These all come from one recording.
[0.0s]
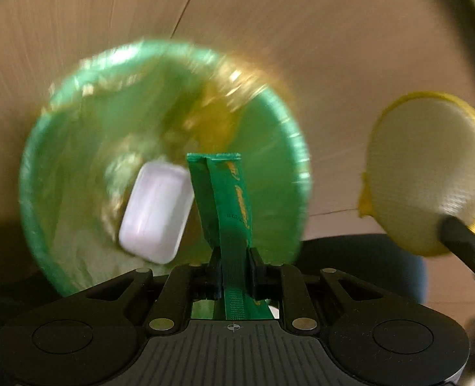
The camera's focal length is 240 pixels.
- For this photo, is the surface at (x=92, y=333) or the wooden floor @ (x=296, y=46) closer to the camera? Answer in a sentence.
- The surface at (x=92, y=333) is closer to the camera.
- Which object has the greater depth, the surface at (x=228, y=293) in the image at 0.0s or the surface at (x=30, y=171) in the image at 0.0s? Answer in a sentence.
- I'd go with the surface at (x=30, y=171) in the image at 0.0s.
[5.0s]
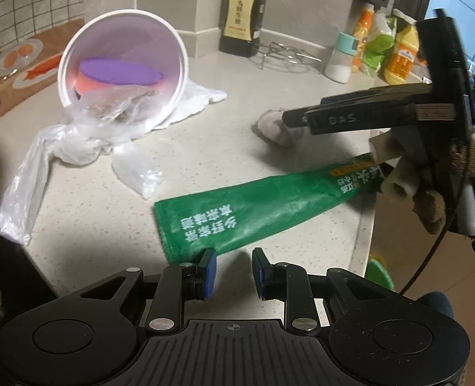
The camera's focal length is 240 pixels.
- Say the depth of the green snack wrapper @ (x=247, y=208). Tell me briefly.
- 18.6 centimeters from the camera.
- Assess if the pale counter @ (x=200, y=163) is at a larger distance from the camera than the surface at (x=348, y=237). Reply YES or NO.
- YES.
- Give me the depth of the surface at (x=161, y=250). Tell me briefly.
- 17.2 centimeters.
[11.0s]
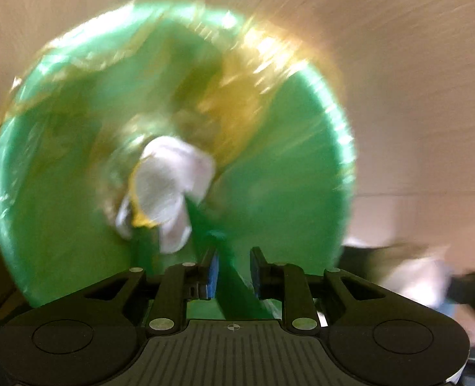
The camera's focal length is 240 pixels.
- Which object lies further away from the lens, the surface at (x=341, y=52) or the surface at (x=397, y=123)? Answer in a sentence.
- That's the surface at (x=397, y=123).
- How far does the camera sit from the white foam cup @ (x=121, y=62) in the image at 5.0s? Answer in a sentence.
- That's 23.6 centimeters.
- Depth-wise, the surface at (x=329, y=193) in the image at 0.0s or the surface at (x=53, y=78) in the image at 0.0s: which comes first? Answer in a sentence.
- I'd say the surface at (x=53, y=78) in the image at 0.0s.
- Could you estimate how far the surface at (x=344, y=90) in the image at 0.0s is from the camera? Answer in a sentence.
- Its depth is about 23.2 centimeters.
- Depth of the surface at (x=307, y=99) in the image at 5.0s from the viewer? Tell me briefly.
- Roughly 37.9 centimeters.
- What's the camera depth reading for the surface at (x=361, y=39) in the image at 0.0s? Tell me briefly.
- 16.9 centimeters.
